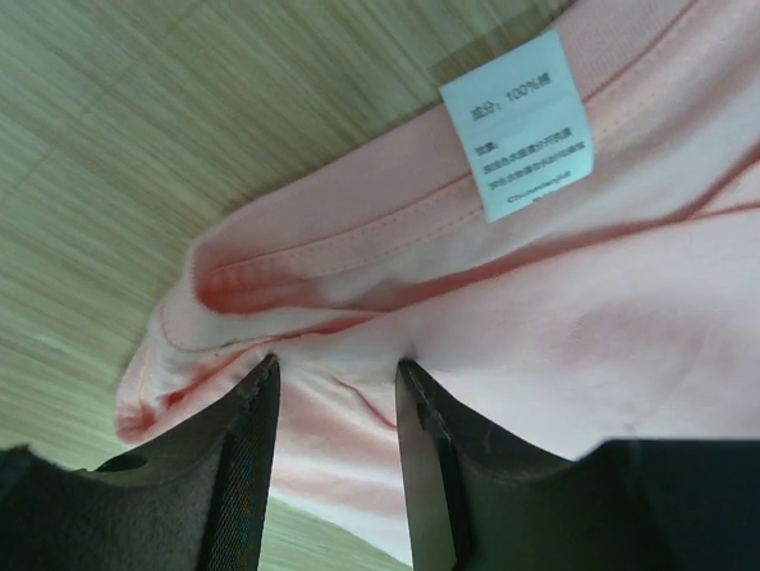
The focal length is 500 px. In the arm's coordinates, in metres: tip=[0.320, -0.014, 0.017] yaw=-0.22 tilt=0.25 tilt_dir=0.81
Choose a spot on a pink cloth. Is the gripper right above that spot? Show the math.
Pink cloth: pixel (594, 316)
Where the gripper would land: (338, 362)
Error right in the image ≈ 0.080 m
Error up in the image ≈ 0.011 m
Image right, in the arm's axes = (cos(yaw), sin(yaw)) = (cos(-0.22), sin(-0.22)) = (0.976, -0.218)
Image up, in the arm's axes = (-sin(yaw), cos(yaw)) = (0.218, 0.976)
Move = error right × image right + error up × image up = 0.080 × (0.976, -0.218) + 0.011 × (0.218, 0.976) = (0.080, -0.007) m
New position = tip + move = (0.320, -0.014) + (0.080, -0.007) = (0.400, -0.021) m
Distance to move = √(0.080² + (-0.007)²) = 0.080 m
Lined up (within 0.02 m)? 0.080 ≥ 0.02, so no
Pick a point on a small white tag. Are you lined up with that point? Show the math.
Small white tag: pixel (517, 112)
Where the gripper would land: (338, 362)
Error right in the image ≈ 0.040 m
Error up in the image ≈ 0.073 m
Image right, in the arm's axes = (cos(yaw), sin(yaw)) = (cos(-0.22), sin(-0.22)) = (0.976, -0.218)
Image up, in the arm's axes = (-sin(yaw), cos(yaw)) = (0.218, 0.976)
Move = error right × image right + error up × image up = 0.040 × (0.976, -0.218) + 0.073 × (0.218, 0.976) = (0.055, 0.063) m
New position = tip + move = (0.320, -0.014) + (0.055, 0.063) = (0.375, 0.049) m
Distance to move = √(0.055² + 0.063²) = 0.084 m
Lined up (within 0.02 m)? 0.084 ≥ 0.02, so no
